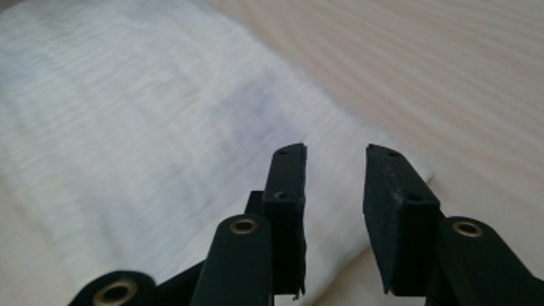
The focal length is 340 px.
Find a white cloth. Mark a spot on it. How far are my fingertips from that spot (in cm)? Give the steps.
Where the fingertips would meet: pixel (327, 166), depth ≈ 11.2 cm
White cloth: pixel (134, 103), depth ≈ 19.4 cm
Ahead = object depth − fingertip depth = 19.4 − 11.2 = 8.2 cm
Right of the fingertips ≈ -10.3 cm
Down from the fingertips ≈ -3.1 cm
Distance = √(ahead² + right² + down²) = √(8.2² + (-10.3)² + (-3.1)²) = 13.5 cm
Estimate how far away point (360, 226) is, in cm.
14.7
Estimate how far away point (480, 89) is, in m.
0.19
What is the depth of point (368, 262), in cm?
13.9
